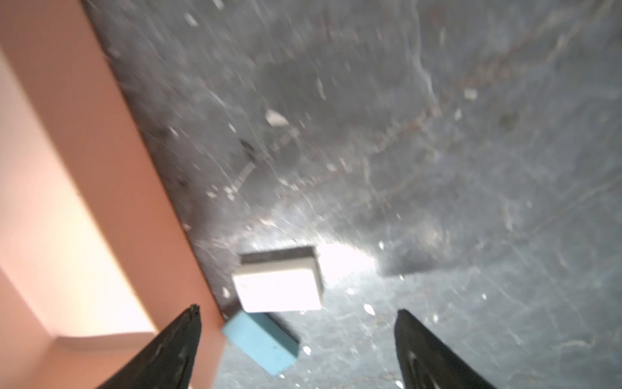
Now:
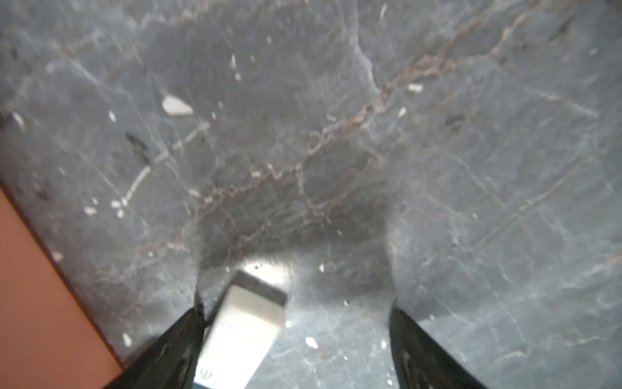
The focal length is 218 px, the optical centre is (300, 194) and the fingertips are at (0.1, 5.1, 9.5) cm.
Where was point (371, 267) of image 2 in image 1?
[426, 247]
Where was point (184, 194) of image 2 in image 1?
[277, 183]
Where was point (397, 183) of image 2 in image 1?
[452, 175]
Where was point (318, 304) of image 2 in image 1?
[377, 276]
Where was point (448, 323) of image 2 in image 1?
[501, 304]
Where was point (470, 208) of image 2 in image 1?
[525, 198]
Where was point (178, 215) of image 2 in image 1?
[271, 199]
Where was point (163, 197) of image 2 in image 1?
[261, 185]
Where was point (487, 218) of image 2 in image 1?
[543, 207]
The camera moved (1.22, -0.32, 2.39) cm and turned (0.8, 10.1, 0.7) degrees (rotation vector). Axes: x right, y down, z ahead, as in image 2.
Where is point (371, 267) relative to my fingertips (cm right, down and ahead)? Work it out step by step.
Match in image 1: (426, 247)
Lens distortion: small
Corrected for the turn = (426, 247) rotated by (-0.8, -10.1, -0.7) degrees = (380, 245)
Shift in y = 245 - 267 = -22 px
Pixels from centre = 245 - 194 = 51 px
Depth = (focal length × move down - pixels from centre × move ahead) / shift = (218 × (-0.32) - 51 × 2.39) / (-22) = (-69.76 - 121.89) / (-22) = -191.65 / (-22) = 8.7 cm
Right of the camera ≈ 2.9 cm
Down from the camera ≈ 2.7 cm
From the fingertips = (right, down, depth) - fingertips = (2.9, 2.7, 8.7) - (0.1, 5.1, 9.5) = (2.8, -2.4, -0.8) cm
If I closed now, would that point be between the fingertips? no
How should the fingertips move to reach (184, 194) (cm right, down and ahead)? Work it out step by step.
Match in image 1: (277, 183)
Lens distortion: small
Corrected for the turn = (277, 183) rotated by (-0.8, -10.1, -0.7) degrees = (237, 186)
Shift in x = 237 - 184 = 53 px
Pixels from centre = 237 - 300 = -63 px
Depth = (focal length × move right - pixels from centre × move ahead) / shift = (218 × 1.22 - (-63) × 2.39) / 53 = (265.96 - (-150.57)) / 53 = 416.53 / 53 = 7.9 cm
Right of the camera = (x - centre x) × depth / focal length = (184 - 300) × 7.9 / 218 = -4.2 cm
Down from the camera = (y - centre y) × depth / focal length = (194 - 194) × 7.9 / 218 = 0.0 cm
From the fingertips = (right, down, depth) - fingertips = (-4.2, 0.0, 7.9) - (0.1, 5.1, 9.5) = (-4.3, -5.1, -1.6) cm
If I closed now, would that point be between the fingertips? no
